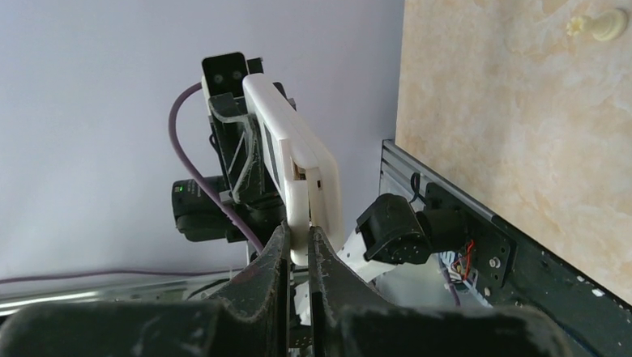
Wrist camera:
[request] For this image, is the camera closer to the spot at (261,71) or not, when compared with the spot at (416,182)? Reply YES or NO.
[reply] YES
[request] Compute the depth of the spot at (405,27) in camera coordinates.
[reply] I'd say 62.8 cm.
[request] Looking at this photo, what's the depth of the spot at (267,12)?
[reply] The spot at (267,12) sits about 63.0 cm away.
[request] I'd like the distance from the camera to the spot at (580,24).
[reply] It's 27.8 cm away.
[request] Please estimate how far the spot at (591,334) lies from the spot at (267,12).
[reply] I get 64.0 cm.
[request] Estimate the camera's range to the spot at (197,221).
[reply] Roughly 34.9 cm.
[request] what depth is the spot at (591,334) at
[reply] It's about 32.6 cm away.
